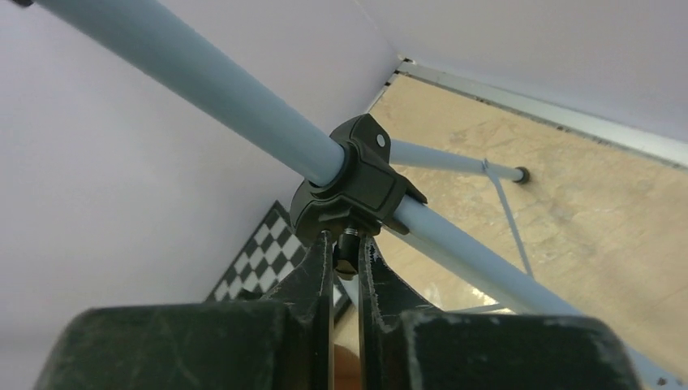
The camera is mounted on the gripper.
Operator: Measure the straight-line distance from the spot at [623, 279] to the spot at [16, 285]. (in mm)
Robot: About 855 millimetres
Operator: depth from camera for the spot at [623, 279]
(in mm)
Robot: About 308 millimetres
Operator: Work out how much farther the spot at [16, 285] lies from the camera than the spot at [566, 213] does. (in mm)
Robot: About 225 millimetres
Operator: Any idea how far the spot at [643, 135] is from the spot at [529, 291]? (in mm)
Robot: About 315 millimetres
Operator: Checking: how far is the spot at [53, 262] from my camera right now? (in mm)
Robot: About 596 millimetres
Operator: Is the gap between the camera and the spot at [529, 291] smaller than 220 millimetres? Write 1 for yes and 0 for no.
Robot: 1
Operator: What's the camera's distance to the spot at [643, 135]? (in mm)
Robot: About 348 millimetres
